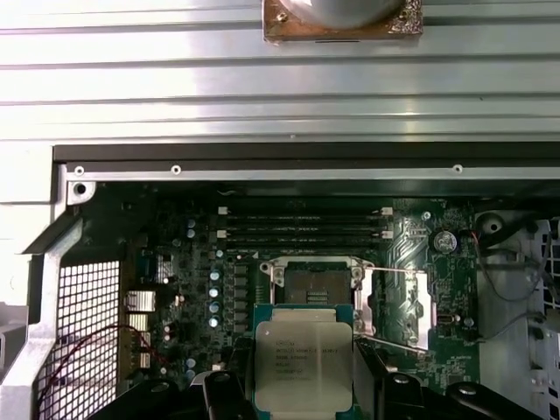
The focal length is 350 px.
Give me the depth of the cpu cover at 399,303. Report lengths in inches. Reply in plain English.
From the lens, the cpu cover at 399,303 is about 12.2in away.
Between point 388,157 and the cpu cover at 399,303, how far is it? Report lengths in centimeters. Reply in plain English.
distance from the cpu cover at 399,303 to point 388,157 is roughly 18.5cm
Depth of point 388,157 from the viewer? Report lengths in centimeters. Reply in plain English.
The range from the camera to point 388,157 is 16.8cm.
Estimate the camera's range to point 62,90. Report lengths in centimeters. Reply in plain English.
From the lens, point 62,90 is about 36.2cm away.
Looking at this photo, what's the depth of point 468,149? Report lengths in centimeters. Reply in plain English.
Along the camera's viewing axis, point 468,149 is 16.6cm out.
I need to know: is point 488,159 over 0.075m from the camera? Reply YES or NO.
YES
